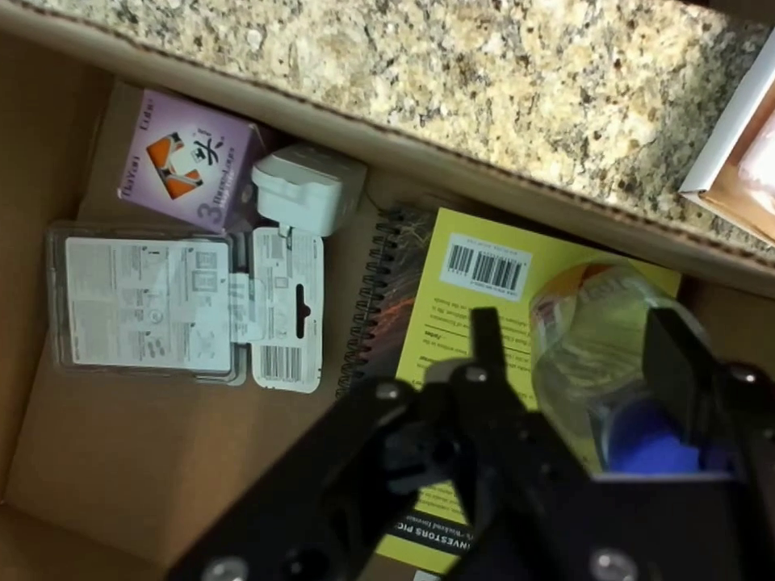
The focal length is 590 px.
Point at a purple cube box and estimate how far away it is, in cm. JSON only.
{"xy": [195, 150], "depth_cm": 31.1}
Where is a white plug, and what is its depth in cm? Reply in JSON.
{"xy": [310, 180], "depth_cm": 31.2}
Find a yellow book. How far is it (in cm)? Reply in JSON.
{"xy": [493, 261], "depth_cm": 32.7}
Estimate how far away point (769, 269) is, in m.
0.115
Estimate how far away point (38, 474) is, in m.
0.409
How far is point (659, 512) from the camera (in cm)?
8.9
